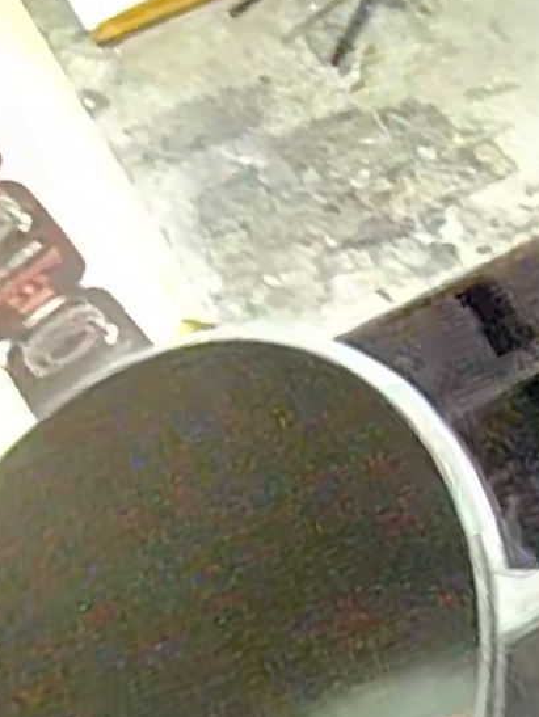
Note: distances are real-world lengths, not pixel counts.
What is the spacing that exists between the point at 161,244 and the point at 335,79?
170 millimetres

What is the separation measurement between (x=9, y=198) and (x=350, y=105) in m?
0.24

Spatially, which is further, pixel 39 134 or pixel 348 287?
pixel 39 134

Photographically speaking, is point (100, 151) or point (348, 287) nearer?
point (348, 287)

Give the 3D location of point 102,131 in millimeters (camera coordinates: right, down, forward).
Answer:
(-115, -159, 735)

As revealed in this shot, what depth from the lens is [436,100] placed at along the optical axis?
69.9 centimetres

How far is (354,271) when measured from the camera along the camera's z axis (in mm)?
655

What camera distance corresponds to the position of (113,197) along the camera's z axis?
0.70 m

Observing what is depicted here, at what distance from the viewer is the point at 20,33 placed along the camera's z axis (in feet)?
2.53

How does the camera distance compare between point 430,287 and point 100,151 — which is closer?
point 430,287

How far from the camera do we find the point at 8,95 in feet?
2.45

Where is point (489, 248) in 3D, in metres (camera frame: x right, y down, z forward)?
(0.139, -0.070, 0.648)

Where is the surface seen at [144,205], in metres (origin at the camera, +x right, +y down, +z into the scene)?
(-0.081, -0.102, 0.696)

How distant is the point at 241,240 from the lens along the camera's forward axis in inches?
26.63

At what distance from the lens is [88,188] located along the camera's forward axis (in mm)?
708

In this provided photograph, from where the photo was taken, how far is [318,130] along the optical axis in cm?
70.6

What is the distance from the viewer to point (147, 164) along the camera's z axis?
72.4 centimetres

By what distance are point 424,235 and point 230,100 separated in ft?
0.62

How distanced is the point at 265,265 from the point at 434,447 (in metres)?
0.35

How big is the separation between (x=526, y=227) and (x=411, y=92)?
5.25 inches

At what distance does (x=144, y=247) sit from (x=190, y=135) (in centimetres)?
10.5
